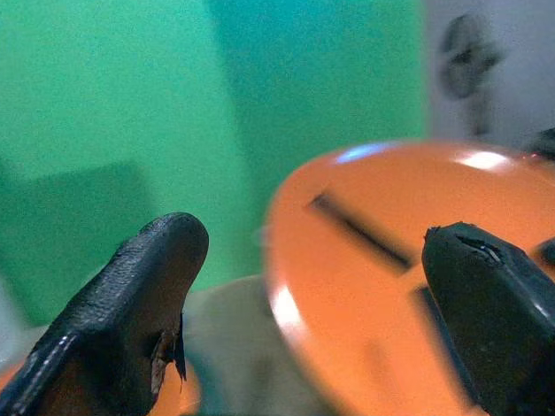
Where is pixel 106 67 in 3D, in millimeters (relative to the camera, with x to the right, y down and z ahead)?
(-178, -146, 376)

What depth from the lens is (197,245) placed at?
100mm

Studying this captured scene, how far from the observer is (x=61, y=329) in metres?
0.058

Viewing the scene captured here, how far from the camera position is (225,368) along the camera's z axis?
13.50 inches

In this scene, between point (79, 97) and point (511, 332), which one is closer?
point (511, 332)

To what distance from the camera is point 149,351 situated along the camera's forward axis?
0.232 feet

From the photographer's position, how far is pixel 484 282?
76 millimetres

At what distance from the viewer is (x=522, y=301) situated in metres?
0.066

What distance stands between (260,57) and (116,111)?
0.168 metres

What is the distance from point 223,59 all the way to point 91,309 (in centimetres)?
37.6

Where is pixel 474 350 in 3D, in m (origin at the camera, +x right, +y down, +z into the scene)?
(0.042, 0.030, 0.075)

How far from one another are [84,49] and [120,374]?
39.6 centimetres

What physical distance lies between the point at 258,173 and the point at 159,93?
0.141 meters

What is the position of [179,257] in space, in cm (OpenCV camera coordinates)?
(-2.3, 1.2, 8.6)

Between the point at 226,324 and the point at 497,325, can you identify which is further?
the point at 226,324

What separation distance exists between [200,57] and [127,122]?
0.108 meters

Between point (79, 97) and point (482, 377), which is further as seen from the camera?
point (79, 97)

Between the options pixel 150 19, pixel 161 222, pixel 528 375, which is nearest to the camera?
pixel 528 375

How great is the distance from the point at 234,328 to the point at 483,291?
35.2 cm

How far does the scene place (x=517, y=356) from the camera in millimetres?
66

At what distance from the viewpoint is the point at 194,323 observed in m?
0.419

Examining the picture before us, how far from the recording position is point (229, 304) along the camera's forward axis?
1.432 ft

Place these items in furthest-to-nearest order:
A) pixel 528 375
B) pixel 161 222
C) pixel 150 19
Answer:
1. pixel 150 19
2. pixel 161 222
3. pixel 528 375
